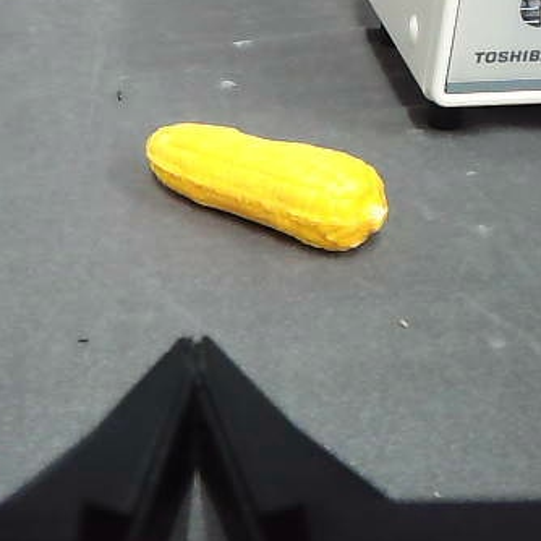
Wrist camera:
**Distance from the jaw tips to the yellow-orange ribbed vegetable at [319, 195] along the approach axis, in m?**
about 0.204 metres

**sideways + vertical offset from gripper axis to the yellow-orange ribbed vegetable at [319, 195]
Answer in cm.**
5.5 centimetres to the right; 3.6 centimetres down

